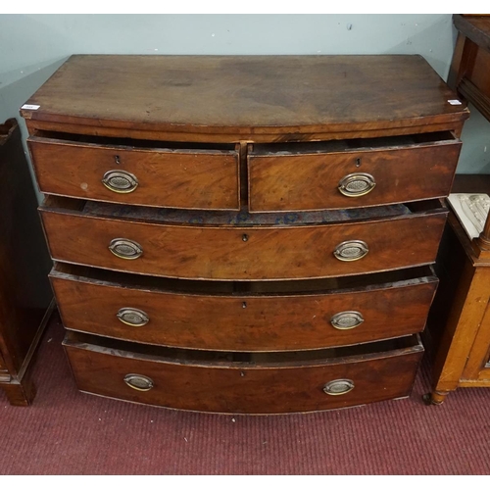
Distance between the drawer front @ (245, 246) and the surface at (471, 300) please
About 2.2 feet apart.
Camera-to-drawer front @ (245, 246) range?
It's about 6.8 feet away.
Is the surface at (300, 305) more than 3 feet from where the picture was taken? (Y/N)
Y
